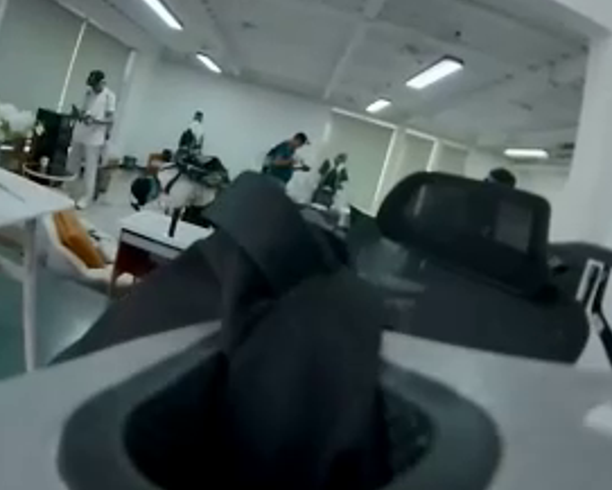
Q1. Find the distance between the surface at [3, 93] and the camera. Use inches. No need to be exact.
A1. 111 inches or so.

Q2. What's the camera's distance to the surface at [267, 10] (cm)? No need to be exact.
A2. Its depth is about 309 centimeters.

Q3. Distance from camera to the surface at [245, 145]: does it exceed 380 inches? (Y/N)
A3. N

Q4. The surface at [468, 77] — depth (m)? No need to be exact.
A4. Its depth is about 3.67 meters.

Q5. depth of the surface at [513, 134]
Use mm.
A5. 4934 millimeters from the camera.

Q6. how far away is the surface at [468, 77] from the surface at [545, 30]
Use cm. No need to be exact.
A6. Best guess: 155 centimeters.

